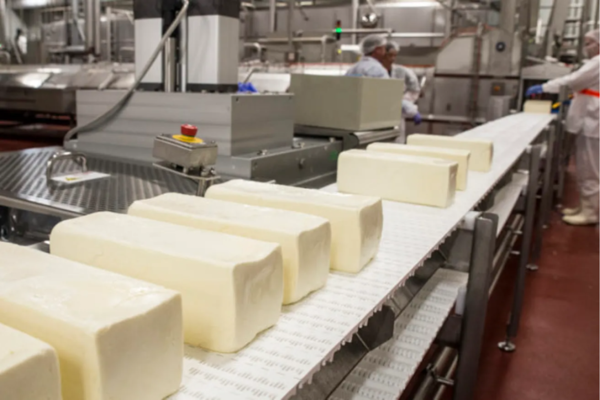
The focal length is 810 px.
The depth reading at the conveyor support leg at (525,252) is three hundred thirty-five centimetres.
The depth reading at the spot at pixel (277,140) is two hundred ninety centimetres.
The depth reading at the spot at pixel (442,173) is two hundred thirty-four centimetres.
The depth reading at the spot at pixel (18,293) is one hundred sixty-four centimetres.
